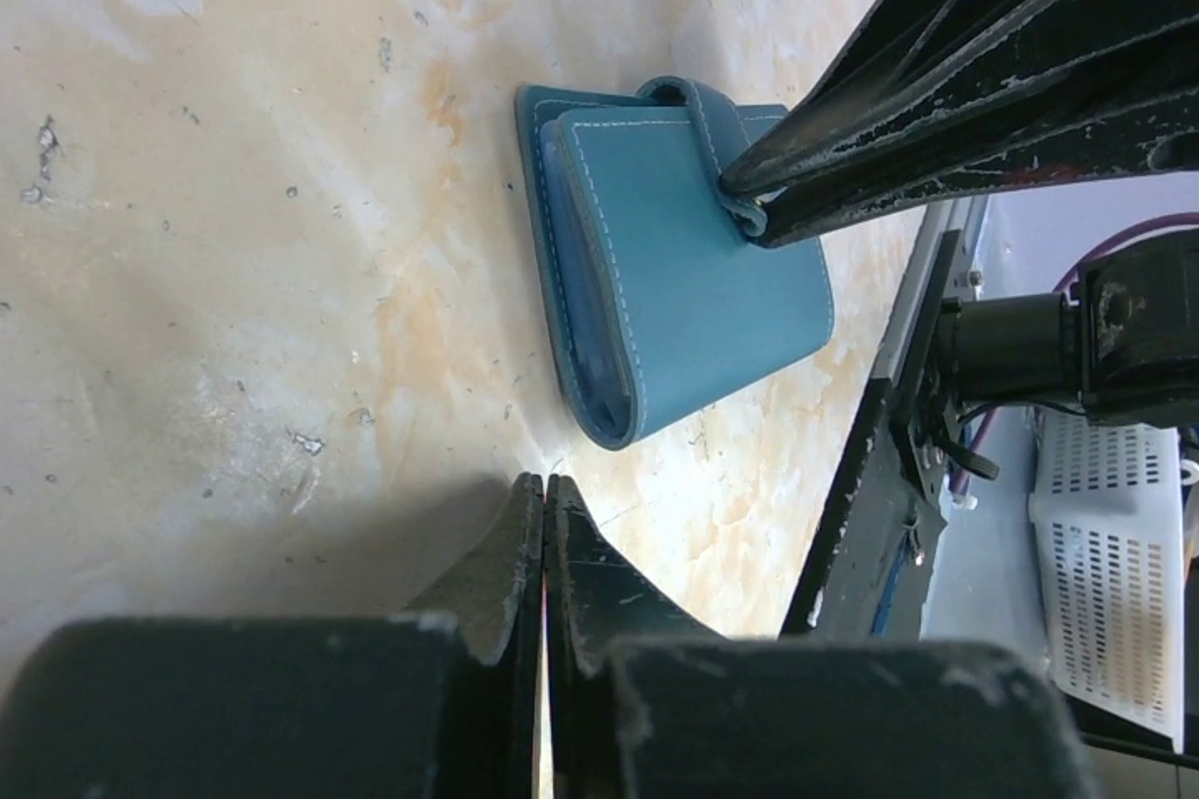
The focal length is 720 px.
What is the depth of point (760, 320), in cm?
18.5
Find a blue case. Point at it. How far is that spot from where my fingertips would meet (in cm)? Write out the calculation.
Where the fingertips would meet: pixel (544, 493), depth ~ 14.9 cm
Blue case: pixel (686, 308), depth ~ 16.3 cm
Forward = object depth - fingertip depth = 16.3 - 14.9 = 1.4 cm
Right of the fingertips ~ 3.2 cm
Down from the fingertips ~ -4.0 cm
Total distance = sqrt(forward**2 + right**2 + down**2) = sqrt(1.4**2 + 3.2**2 + (-4.0)**2) = 5.3 cm
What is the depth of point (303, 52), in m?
0.117
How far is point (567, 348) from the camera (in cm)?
15.9
